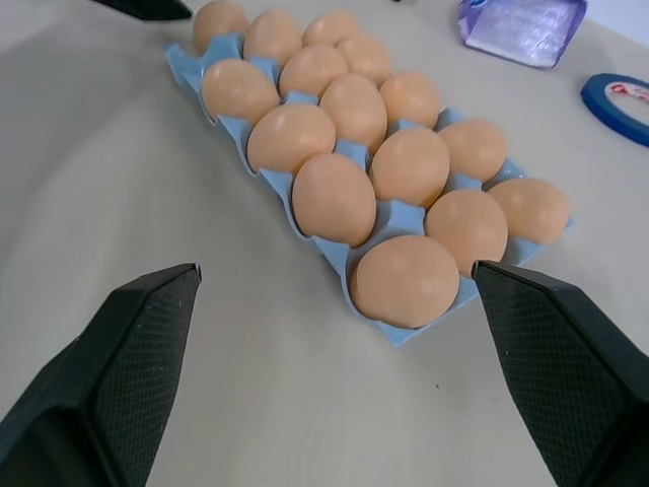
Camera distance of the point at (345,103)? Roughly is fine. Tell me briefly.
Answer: Depth: 9 in.
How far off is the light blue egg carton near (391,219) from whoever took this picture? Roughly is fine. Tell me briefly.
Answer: Somewhere near 8 in.
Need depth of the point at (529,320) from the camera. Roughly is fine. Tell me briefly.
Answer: 3 in, roughly.
